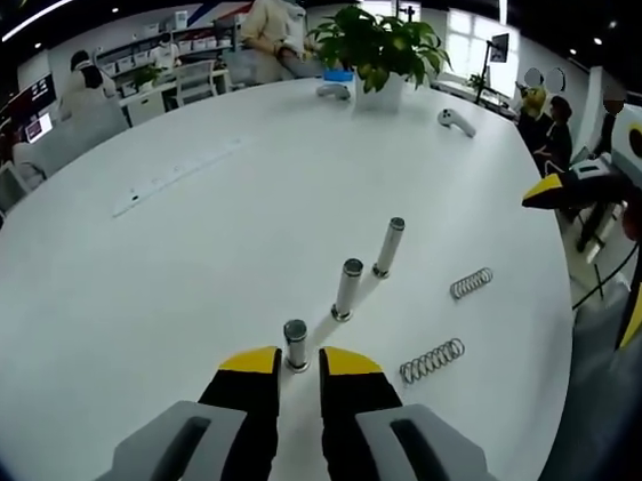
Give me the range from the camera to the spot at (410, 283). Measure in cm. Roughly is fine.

20 cm.

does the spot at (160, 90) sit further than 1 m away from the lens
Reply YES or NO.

YES.

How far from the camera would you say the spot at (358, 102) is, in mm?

635 mm.

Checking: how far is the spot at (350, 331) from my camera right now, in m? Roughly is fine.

0.17 m.

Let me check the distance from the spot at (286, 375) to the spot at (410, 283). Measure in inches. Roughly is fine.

5 in.

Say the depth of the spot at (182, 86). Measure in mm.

2036 mm.

